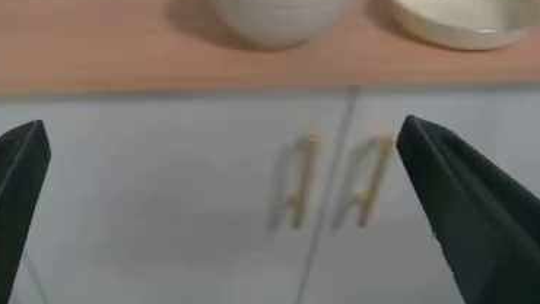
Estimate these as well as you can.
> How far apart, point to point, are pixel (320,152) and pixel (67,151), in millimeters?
248 mm
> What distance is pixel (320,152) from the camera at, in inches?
19.3 in
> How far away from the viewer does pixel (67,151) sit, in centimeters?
43.3 cm
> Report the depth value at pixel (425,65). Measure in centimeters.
42.3 cm
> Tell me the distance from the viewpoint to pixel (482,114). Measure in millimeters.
493 mm
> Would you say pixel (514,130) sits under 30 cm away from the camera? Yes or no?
no
